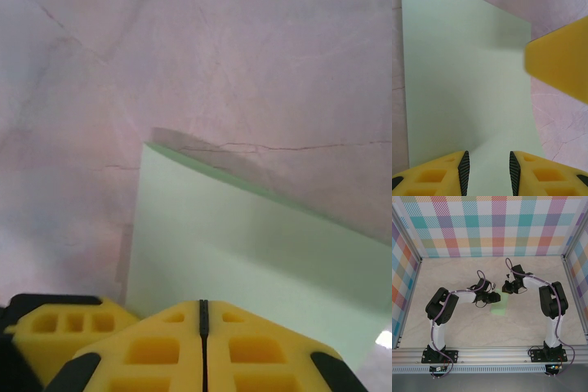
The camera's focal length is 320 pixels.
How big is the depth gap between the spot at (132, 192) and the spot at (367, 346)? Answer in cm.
It's 4.5 centimetres farther away.
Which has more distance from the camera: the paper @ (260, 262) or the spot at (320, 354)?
It would be the paper @ (260, 262).
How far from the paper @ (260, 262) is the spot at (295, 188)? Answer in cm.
Just about 2.9 centimetres.
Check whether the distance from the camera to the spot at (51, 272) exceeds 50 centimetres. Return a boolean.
false
